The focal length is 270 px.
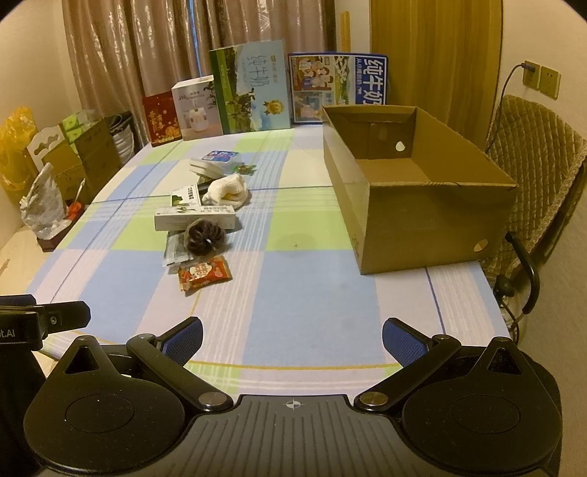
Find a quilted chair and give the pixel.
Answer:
(539, 176)

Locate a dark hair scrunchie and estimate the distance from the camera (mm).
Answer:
(204, 236), 363 mm

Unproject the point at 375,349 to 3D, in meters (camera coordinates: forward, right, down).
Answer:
(0.265, 0.085, 0.100)

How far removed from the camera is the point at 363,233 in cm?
30.1

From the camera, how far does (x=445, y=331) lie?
26.7 cm

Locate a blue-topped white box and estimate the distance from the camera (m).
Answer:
(215, 162), 0.552 m

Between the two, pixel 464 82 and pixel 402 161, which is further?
pixel 464 82

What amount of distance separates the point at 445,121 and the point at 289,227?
0.782m

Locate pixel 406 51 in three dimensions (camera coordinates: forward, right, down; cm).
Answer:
(62.7, 35.2, -62.9)

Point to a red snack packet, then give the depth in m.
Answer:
[204,272], 0.341 m

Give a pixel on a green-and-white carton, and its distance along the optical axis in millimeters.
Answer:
(194, 217), 386 millimeters

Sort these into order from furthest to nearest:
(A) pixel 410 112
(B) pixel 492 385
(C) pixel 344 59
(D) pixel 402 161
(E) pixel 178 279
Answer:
(C) pixel 344 59
(D) pixel 402 161
(A) pixel 410 112
(E) pixel 178 279
(B) pixel 492 385

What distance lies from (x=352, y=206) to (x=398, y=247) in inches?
3.19

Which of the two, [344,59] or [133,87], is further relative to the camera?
[133,87]

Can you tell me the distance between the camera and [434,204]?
26.7 cm

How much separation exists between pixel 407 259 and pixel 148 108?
81.2 centimetres

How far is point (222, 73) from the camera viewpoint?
0.610 meters

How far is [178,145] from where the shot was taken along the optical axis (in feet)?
2.407

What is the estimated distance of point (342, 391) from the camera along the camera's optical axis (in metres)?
0.237

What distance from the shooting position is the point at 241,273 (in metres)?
0.357

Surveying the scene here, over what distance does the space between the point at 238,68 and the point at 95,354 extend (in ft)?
2.486

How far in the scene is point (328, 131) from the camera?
0.439m

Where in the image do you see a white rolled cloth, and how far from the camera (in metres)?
(226, 190), 0.446 metres
